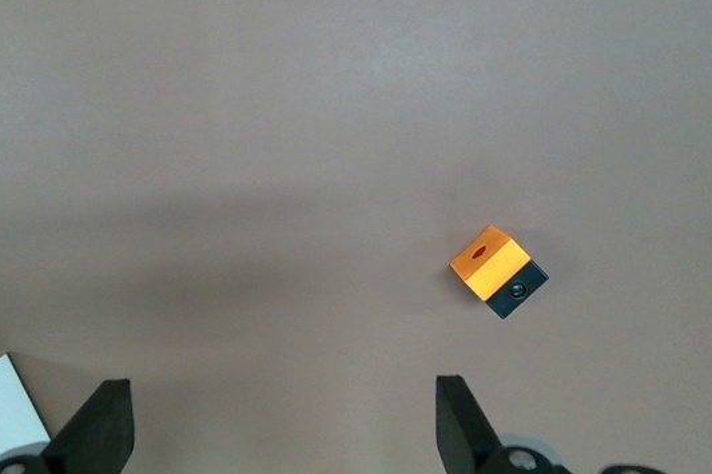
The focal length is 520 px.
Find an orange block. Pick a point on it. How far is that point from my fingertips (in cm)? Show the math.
Where the fingertips would meet: at (284, 386), depth ≈ 16.4 cm
Orange block: at (485, 266), depth ≈ 57.0 cm
Forward = object depth - fingertip depth = 57.0 - 16.4 = 40.6 cm
Right of the fingertips ≈ 19.5 cm
Down from the fingertips ≈ 1.5 cm
Straight-line distance = √(forward² + right² + down²) = √(40.6² + 19.5² + 1.5²) = 45.1 cm
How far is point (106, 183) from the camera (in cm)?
63.5
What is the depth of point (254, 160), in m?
0.628
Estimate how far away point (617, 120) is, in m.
0.614
